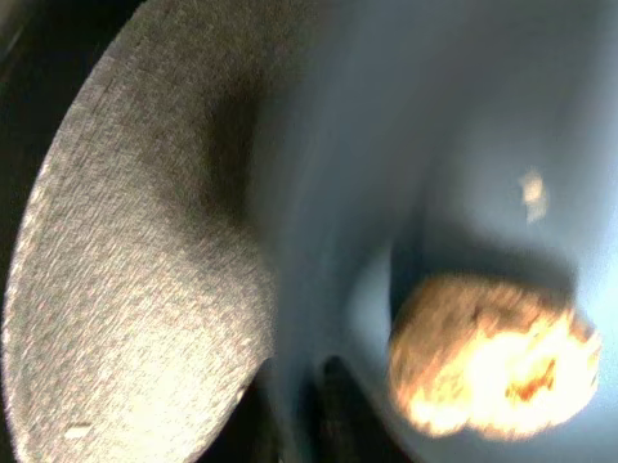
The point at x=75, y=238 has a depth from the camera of 104 millimeters.
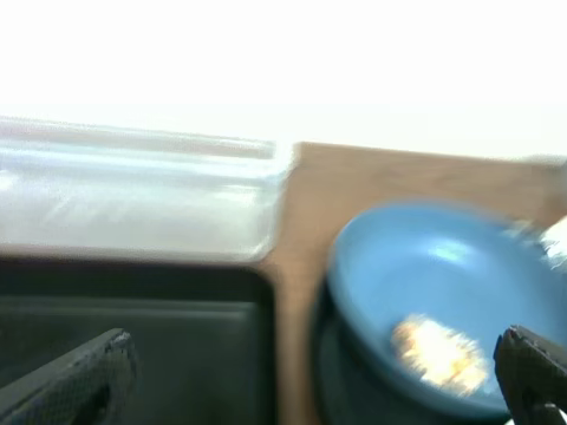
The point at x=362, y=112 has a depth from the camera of 571 millimeters.
